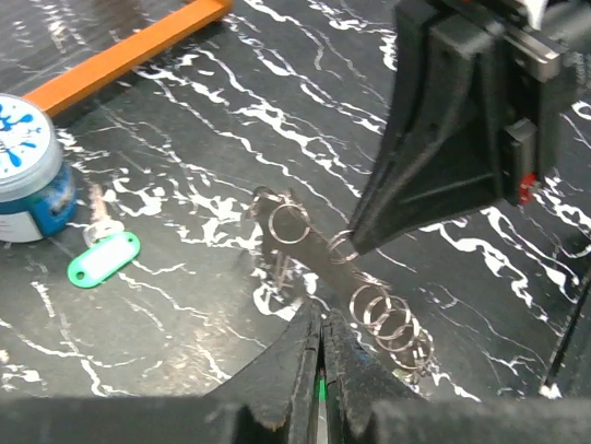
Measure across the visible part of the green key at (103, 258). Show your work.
Actual size ≈ 4.9 cm
Edges: (72, 281), (135, 236)
Size in the image = sqrt((135 - 72)^2 + (281 - 236)^2) = 77 px
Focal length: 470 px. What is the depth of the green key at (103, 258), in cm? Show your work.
Distance from the camera = focal length * actual size / size in the image = 470 * 4.9 / 77 = 29.9 cm
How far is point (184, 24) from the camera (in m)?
0.40
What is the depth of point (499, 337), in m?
0.37
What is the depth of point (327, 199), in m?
0.39
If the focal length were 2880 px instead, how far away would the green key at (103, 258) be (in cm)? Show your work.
Distance from the camera = focal length * actual size / size in the image = 2880 * 4.9 / 77 = 183.3 cm
